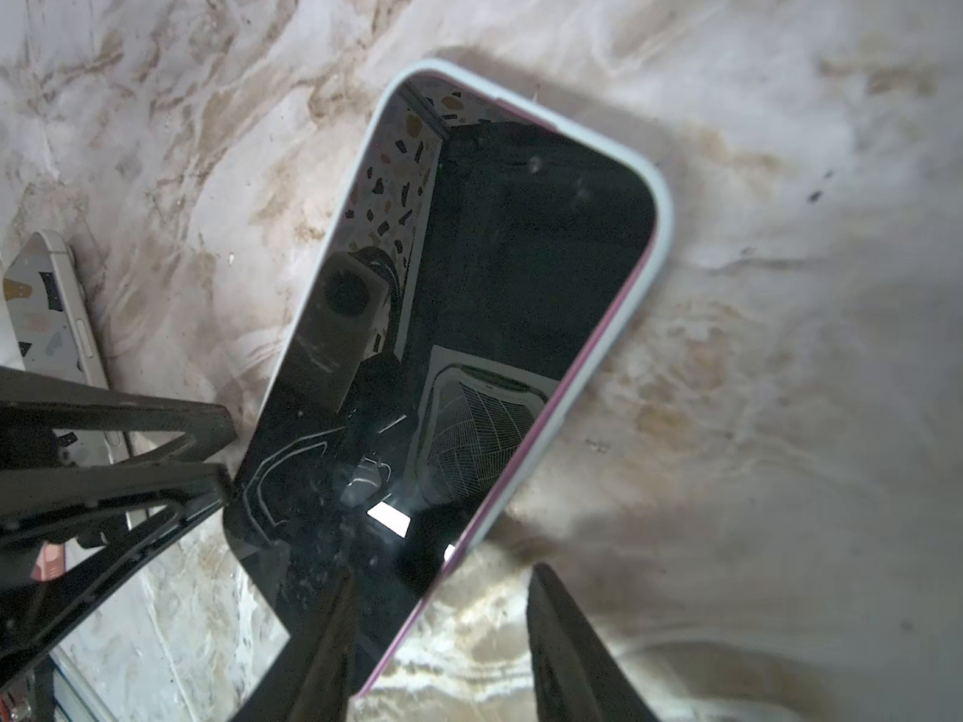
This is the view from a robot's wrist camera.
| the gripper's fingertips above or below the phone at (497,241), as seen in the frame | below |
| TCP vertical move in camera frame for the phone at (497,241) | up |
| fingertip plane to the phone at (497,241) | 3.3 centimeters |
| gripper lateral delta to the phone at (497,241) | right 1.4 centimeters |
